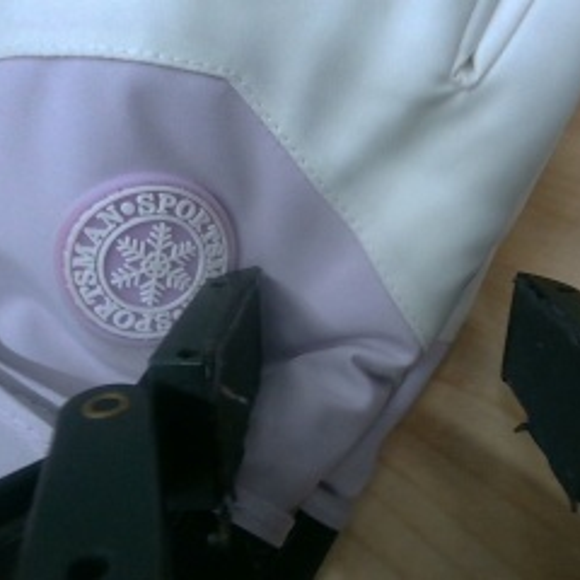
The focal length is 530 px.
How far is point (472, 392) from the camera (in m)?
0.11
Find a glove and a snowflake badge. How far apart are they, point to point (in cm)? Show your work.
Glove: pixel (172, 141), depth ≈ 8.6 cm
Snowflake badge: pixel (146, 247), depth ≈ 9.0 cm
Difference in the image plane ≈ 1.8 cm
Depth difference = 9.0 - 8.6 = 0.4 cm
Distance = √(difference in the image plane² + depth difference²) = √(1.8² + 0.4²) = 1.8 cm
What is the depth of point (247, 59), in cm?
8.3
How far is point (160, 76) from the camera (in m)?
0.08
